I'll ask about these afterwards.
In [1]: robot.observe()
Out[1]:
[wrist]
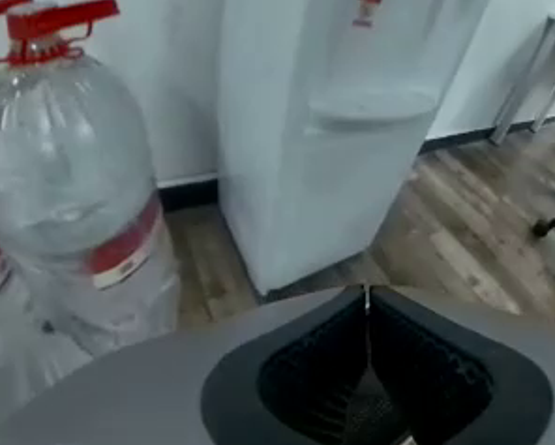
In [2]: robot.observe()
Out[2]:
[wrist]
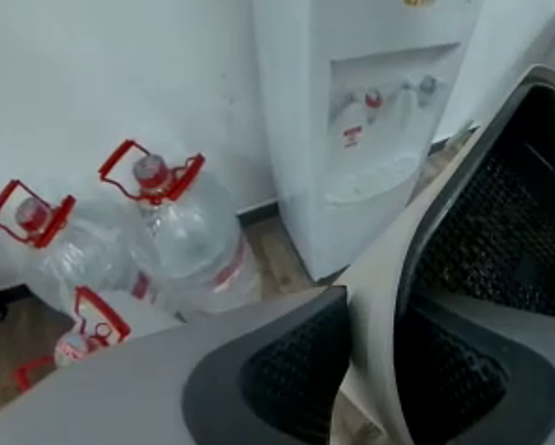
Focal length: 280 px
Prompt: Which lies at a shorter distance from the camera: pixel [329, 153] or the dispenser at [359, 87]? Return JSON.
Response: {"result": "dispenser at [359, 87]"}

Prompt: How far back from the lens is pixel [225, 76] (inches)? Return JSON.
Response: {"result_in": 22.6}

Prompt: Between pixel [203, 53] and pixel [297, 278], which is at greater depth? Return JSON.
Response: {"result": "pixel [297, 278]"}

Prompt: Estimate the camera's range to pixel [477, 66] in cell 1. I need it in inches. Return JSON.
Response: {"result_in": 29.5}

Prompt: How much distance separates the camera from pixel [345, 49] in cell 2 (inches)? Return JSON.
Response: {"result_in": 11.2}

